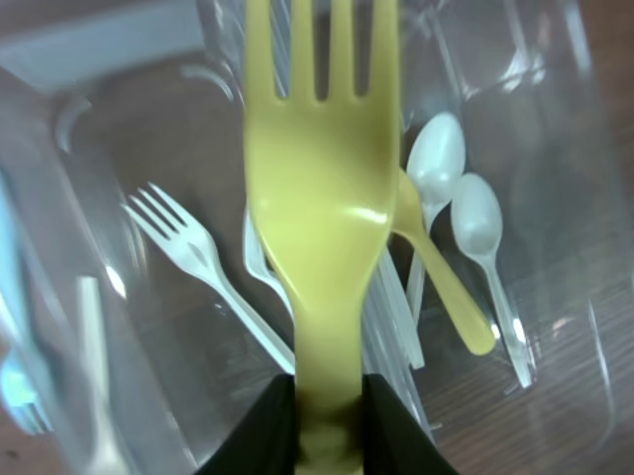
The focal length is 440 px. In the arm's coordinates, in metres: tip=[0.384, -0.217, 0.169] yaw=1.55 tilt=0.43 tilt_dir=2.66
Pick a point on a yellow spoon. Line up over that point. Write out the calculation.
Yellow spoon: pixel (463, 312)
Where the gripper would land: (328, 394)
Gap right in the image: about 0.129 m
Gap up in the image: about -0.029 m (measured parallel to the ground, though from here the point appears above the landing spot)
Image right, in the arm's axes = (cos(yaw), sin(yaw)) = (cos(1.55), sin(1.55)) = (0.021, 1.000)
Image up, in the arm's axes = (-sin(yaw), cos(yaw)) = (-1.000, 0.021)
Move = gap right * image right + gap up * image up = 0.129 * (0.021, 1.000) + (-0.029) * (-1.000, 0.021) = (0.032, 0.128) m
New position = tip + move = (0.384, -0.217) + (0.032, 0.128) = (0.416, -0.089) m
Length of the move = sqrt(0.032^2 + 0.128^2) = 0.132 m
Lined up to begin with (within 0.02 m)? 0.132 >= 0.02, so no
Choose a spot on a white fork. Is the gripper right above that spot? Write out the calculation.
White fork: pixel (186, 240)
Where the gripper would land: (328, 394)
Gap right in the image: about -0.052 m
Gap up in the image: about 0.020 m
Image right, in the arm's axes = (cos(yaw), sin(yaw)) = (cos(1.55), sin(1.55)) = (0.021, 1.000)
Image up, in the arm's axes = (-sin(yaw), cos(yaw)) = (-1.000, 0.021)
Move = gap right * image right + gap up * image up = -0.052 * (0.021, 1.000) + 0.020 * (-1.000, 0.021) = (-0.021, -0.052) m
New position = tip + move = (0.384, -0.217) + (-0.021, -0.052) = (0.363, -0.269) m
Length of the move = sqrt((-0.021)^2 + (-0.052)^2) = 0.056 m
Lined up (within 0.02 m)? 0.056 >= 0.02, so no
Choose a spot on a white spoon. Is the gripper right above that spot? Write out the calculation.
White spoon: pixel (475, 211)
Where the gripper would land: (328, 394)
Gap right in the image: about 0.133 m
Gap up in the image: about 0.040 m
Image right, in the arm's axes = (cos(yaw), sin(yaw)) = (cos(1.55), sin(1.55)) = (0.021, 1.000)
Image up, in the arm's axes = (-sin(yaw), cos(yaw)) = (-1.000, 0.021)
Move = gap right * image right + gap up * image up = 0.133 * (0.021, 1.000) + 0.040 * (-1.000, 0.021) = (-0.037, 0.134) m
New position = tip + move = (0.384, -0.217) + (-0.037, 0.134) = (0.347, -0.083) m
Length of the move = sqrt((-0.037)^2 + 0.134^2) = 0.139 m
Lined up (within 0.02 m)? 0.139 >= 0.02, so no
